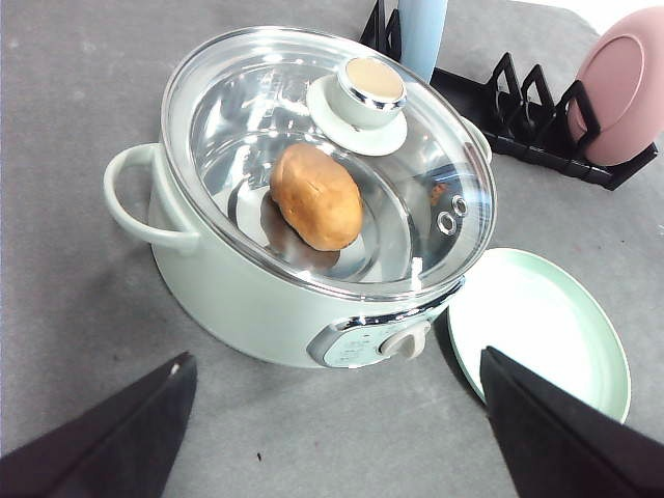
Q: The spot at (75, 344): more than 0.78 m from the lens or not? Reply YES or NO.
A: NO
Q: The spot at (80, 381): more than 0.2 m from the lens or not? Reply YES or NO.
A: YES
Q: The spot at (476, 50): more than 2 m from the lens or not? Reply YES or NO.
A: NO
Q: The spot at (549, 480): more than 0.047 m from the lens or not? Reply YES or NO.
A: YES
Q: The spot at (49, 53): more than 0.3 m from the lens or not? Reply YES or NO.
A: YES
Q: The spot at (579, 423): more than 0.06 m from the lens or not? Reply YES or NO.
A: YES
